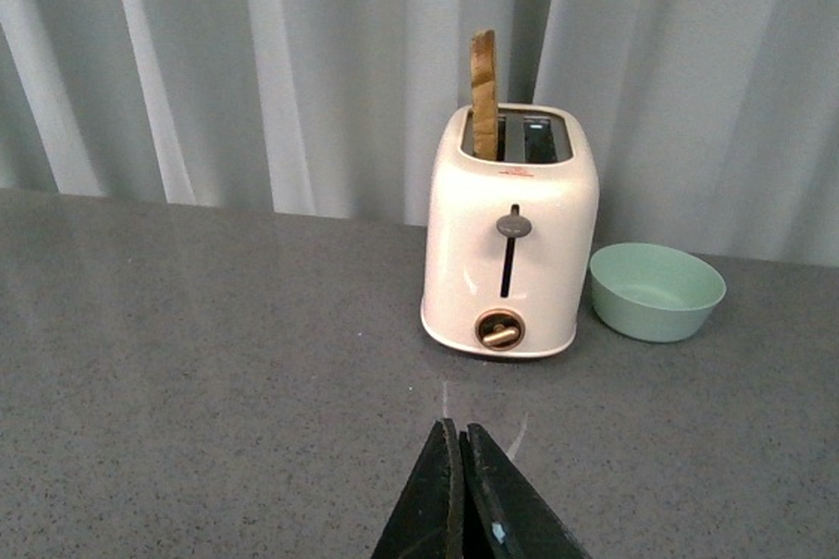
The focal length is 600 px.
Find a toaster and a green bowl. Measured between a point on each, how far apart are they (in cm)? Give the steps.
Toaster: at (512, 220), depth ≈ 40.8 cm
Green bowl: at (648, 310), depth ≈ 50.8 cm
Difference across the image ≈ 14.8 cm
Depth difference = 50.8 - 40.8 = 10.0 cm
Total distance = √(difference across the image² + depth difference²) = √(14.8² + 10.0²) = 17.9 cm
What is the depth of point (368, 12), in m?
0.62
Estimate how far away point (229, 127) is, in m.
0.72
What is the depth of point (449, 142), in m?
0.49
